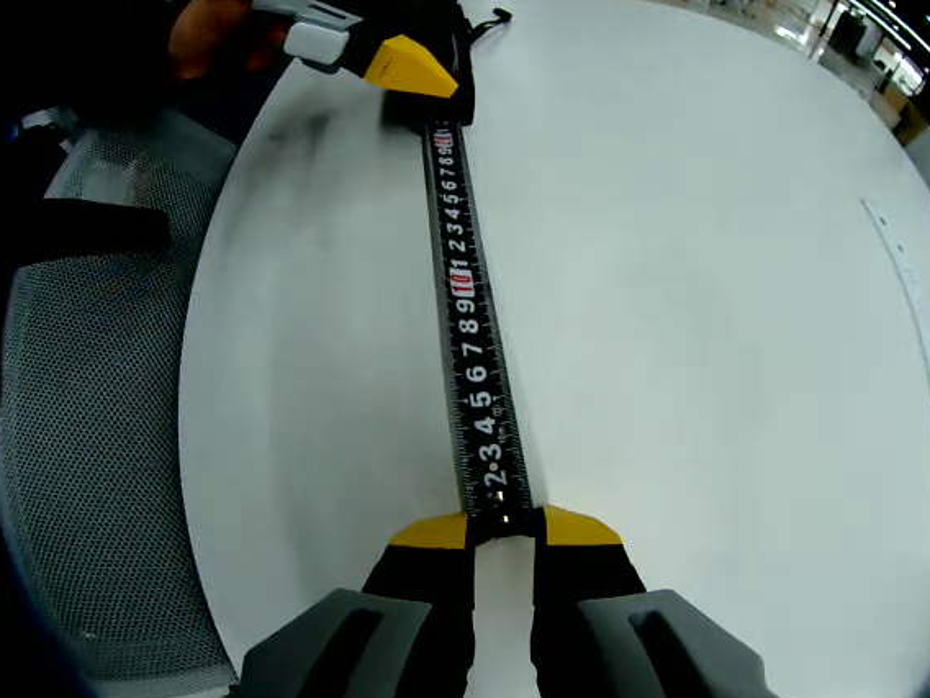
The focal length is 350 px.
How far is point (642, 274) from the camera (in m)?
0.154
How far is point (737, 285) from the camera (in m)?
0.151
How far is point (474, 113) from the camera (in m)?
0.184
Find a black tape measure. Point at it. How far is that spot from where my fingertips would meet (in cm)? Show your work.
Where the fingertips would meet: pixel (517, 498), depth ~ 12.5 cm
Black tape measure: pixel (487, 438), depth ~ 11.6 cm
Ahead = object depth - fingertip depth = 11.6 - 12.5 = -0.9 cm
Right of the fingertips ~ -1.1 cm
Down from the fingertips ~ -2.8 cm
Distance = sqrt(ahead**2 + right**2 + down**2) = sqrt((-0.9)**2 + (-1.1)**2 + (-2.8)**2) = 3.1 cm
